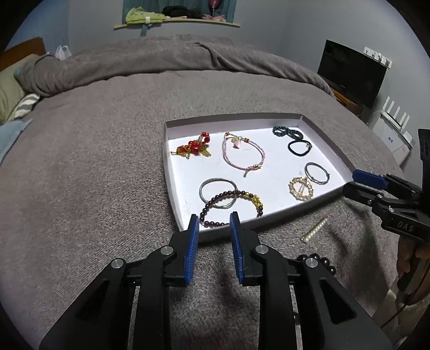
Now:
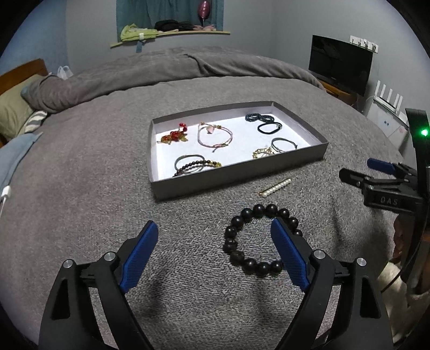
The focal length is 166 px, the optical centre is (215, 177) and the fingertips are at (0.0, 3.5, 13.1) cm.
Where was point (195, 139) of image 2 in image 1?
[220, 154]
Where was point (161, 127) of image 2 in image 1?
[175, 132]
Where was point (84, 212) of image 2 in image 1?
[83, 251]
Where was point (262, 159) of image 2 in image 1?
[309, 201]
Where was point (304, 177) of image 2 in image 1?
[338, 215]
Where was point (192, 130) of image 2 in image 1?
[215, 141]
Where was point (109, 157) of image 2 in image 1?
[109, 168]
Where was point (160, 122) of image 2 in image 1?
[174, 126]
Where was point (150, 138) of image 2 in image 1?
[165, 149]
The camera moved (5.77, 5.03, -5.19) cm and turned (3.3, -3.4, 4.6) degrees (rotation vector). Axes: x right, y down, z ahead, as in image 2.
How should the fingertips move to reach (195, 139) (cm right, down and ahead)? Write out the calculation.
In image 1: (220, 154)
Lens distortion: small
Without the rotation = (220, 154) rotated by (-3.3, 3.4, -4.6) degrees = (228, 163)
Disparity in x = 228 − 195 = 33 px
Pixels from centre = 228 − 215 = 13 px
Depth = (focal length × move right − pixels from centre × move ahead) / disparity = (166 × 5.77 − 13 × (-5.19)) / 33 = (957.82 − (-67.47)) / 33 = 1025.29 / 33 = 31.1 cm
Right of the camera ≈ -3.7 cm
Down from the camera ≈ -7.4 cm
From the fingertips = (right, down, depth) − fingertips = (-3.7, -7.4, 31.1) − (0.0, 3.5, 13.1) = (-3.7, -10.9, 18.0) cm
If I closed now, would that point be between the fingertips? no
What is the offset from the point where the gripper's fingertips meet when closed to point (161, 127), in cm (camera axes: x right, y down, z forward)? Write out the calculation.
In image 1: (175, 132)
Lens distortion: too large to triangulate
Depth by eye ≈ 32.3 cm
Right of the camera ≈ -11.3 cm
Down from the camera ≈ -10.5 cm
From the fingertips = (right, down, depth) − fingertips = (-11.3, -10.5, 32.3) − (0.0, 3.5, 13.1) = (-11.3, -14.0, 19.2) cm
If I closed now, would that point be between the fingertips? no
